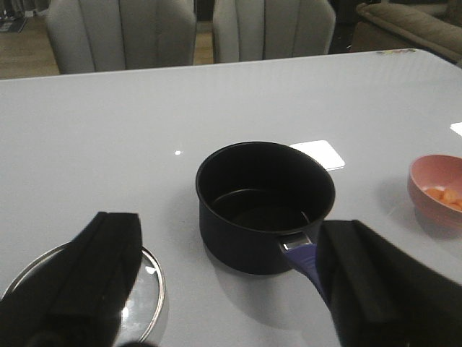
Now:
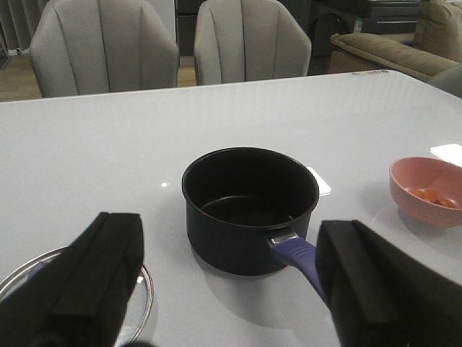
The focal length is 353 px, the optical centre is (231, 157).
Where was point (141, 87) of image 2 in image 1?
[157, 59]
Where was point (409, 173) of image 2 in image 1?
[429, 171]
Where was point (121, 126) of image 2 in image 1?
[136, 107]
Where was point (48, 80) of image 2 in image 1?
[63, 50]
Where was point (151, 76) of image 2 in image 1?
[167, 48]
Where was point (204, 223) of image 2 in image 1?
[217, 223]
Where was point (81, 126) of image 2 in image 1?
[96, 106]
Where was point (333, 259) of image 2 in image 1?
on the gripper
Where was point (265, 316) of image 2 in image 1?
[274, 317]
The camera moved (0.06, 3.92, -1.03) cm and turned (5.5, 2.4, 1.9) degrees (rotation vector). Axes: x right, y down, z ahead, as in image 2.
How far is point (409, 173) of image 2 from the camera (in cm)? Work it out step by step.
Same point in image 1: (429, 171)
Lens distortion: small
Corrected for the turn = (429, 171) rotated by (-5.5, -2.4, -1.9) degrees = (412, 198)
Disparity in y = 198 - 173 = 25 px
Pixels from centre = 198 - 157 = 41 px
Depth = (focal length × move down - pixels from centre × move ahead) / disparity = (353 × 3.92 - 41 × (-1.03)) / 25 = (1383.76 - (-42.23)) / 25 = 1425.99 / 25 = 57.0 cm
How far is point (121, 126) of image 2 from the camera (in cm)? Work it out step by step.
Same point in image 1: (136, 107)
Lens distortion: small
Corrected for the turn = (136, 107) rotated by (-5.5, -2.4, -1.9) degrees = (120, 144)
Disparity in y = 144 - 126 = 18 px
Pixels from centre = 144 - 157 = -13 px
Depth = (focal length × move down - pixels from centre × move ahead) / disparity = (353 × 3.92 - (-13) × (-1.03)) / 18 = (1383.76 - 13.39) / 18 = 1370.37 / 18 = 76.1 cm
